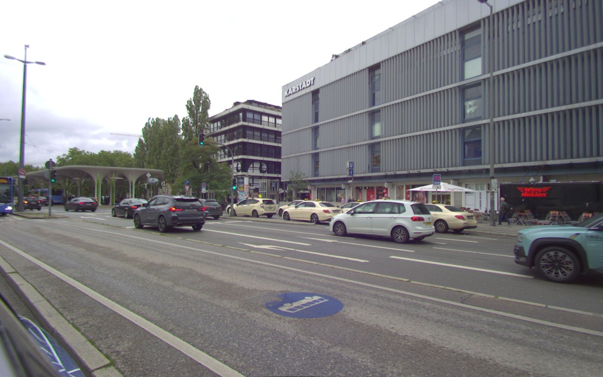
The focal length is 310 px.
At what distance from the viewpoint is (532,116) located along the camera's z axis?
25100mm

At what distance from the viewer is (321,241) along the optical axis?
11.8m

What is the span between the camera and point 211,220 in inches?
529

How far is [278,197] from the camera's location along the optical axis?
50.5 metres

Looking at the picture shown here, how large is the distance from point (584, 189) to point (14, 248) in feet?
90.2

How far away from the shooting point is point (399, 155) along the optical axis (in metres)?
35.6

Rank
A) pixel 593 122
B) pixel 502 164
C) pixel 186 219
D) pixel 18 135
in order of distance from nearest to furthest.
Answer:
pixel 186 219 < pixel 593 122 < pixel 502 164 < pixel 18 135

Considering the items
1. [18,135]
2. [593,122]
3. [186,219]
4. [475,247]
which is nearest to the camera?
[475,247]

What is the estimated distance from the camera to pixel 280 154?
54.2 meters

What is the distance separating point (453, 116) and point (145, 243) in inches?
1170

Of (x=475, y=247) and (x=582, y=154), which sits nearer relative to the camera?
(x=475, y=247)

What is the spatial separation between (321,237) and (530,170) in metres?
22.4

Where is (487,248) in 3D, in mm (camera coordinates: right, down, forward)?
(6422, 2014, 10537)

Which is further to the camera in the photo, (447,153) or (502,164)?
(447,153)

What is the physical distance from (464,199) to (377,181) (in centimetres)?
1023

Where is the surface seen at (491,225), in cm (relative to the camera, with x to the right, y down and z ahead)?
(1308, 248, 2100)

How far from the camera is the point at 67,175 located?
63799mm

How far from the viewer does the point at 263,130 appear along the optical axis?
72.5 m

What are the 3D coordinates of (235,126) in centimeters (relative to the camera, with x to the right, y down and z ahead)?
(-1356, -1313, 6966)

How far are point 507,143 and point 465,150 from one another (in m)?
3.74

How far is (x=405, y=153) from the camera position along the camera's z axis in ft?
116

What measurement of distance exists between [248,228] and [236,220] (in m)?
6.09

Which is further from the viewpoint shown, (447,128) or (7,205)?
(447,128)
